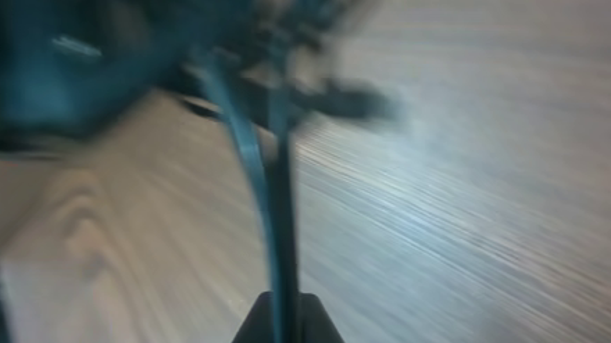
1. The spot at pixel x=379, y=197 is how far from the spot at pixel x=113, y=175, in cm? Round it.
Roughly 45 cm.
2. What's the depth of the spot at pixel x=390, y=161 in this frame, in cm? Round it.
Roughly 37 cm.
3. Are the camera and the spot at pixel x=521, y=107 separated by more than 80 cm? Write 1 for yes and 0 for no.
0
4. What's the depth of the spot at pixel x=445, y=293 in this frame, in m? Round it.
Roughly 0.30 m.
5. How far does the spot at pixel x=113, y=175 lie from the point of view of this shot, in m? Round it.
Roughly 0.66 m.
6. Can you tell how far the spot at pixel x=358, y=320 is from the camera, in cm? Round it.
Roughly 33 cm.
